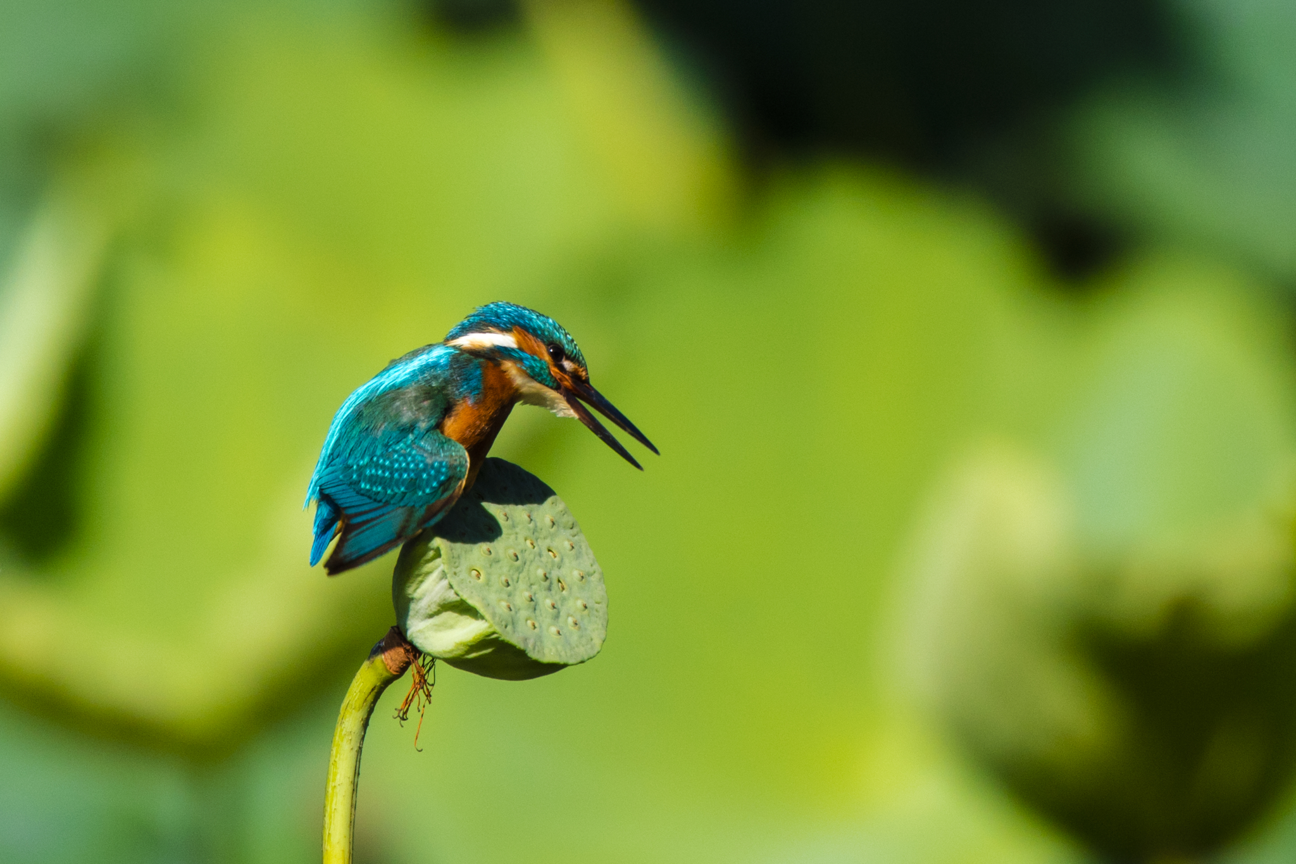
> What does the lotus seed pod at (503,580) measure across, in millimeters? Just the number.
71
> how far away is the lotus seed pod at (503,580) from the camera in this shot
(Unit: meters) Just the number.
0.719
